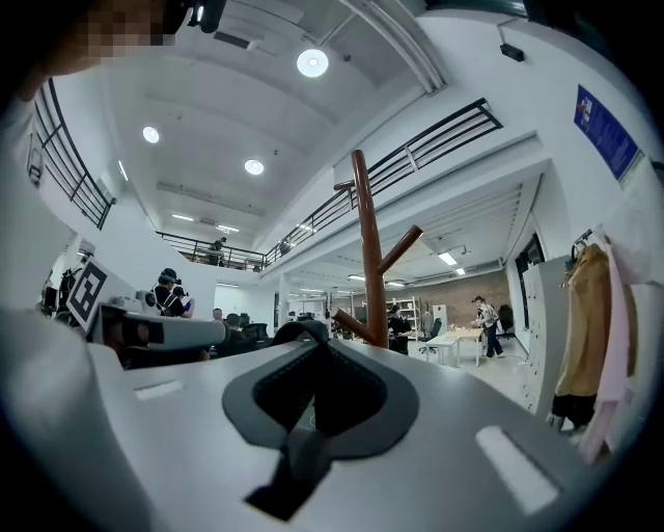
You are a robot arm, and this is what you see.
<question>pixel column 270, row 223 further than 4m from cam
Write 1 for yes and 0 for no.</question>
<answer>1</answer>
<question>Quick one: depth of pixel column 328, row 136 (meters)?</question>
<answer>3.76m.</answer>
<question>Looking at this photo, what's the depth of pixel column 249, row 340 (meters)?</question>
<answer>1.45m.</answer>
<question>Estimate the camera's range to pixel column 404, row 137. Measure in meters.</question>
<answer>2.13m.</answer>
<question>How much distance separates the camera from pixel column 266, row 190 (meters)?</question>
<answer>5.78m.</answer>
